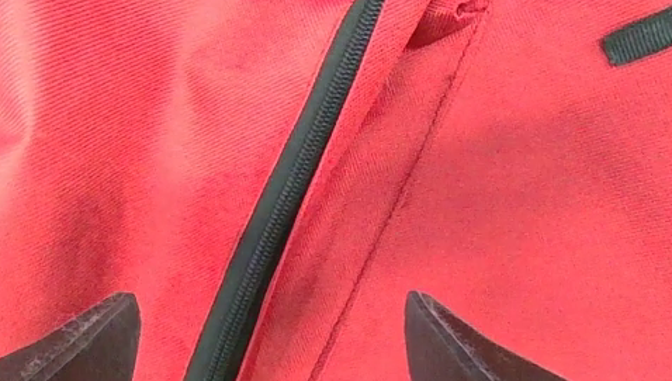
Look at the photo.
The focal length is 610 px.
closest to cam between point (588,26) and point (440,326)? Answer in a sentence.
Point (588,26) and point (440,326) differ in depth, and the closer of them is point (440,326).
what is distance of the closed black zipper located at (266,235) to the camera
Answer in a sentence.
Seen from the camera, the closed black zipper located at (266,235) lies at a depth of 18.9 cm.
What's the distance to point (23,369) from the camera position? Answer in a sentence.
From where the picture was taken, point (23,369) is about 9.0 cm away.
